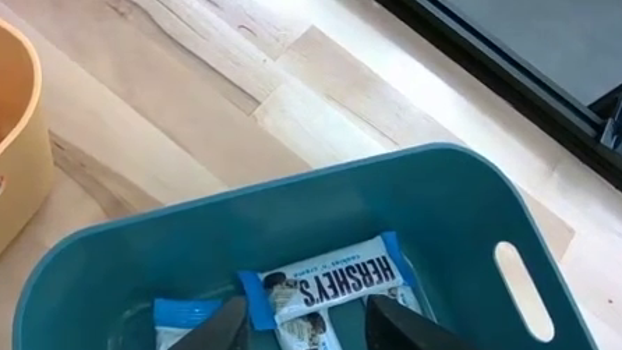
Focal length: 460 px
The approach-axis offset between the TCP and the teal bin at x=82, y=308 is 2.6in.
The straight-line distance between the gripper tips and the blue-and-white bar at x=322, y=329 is 4.9in.
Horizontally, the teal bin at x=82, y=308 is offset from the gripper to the left.
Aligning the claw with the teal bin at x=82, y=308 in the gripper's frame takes 3.5in left and 1.3in down.
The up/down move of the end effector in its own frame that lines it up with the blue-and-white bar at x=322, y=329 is 2.6in down.
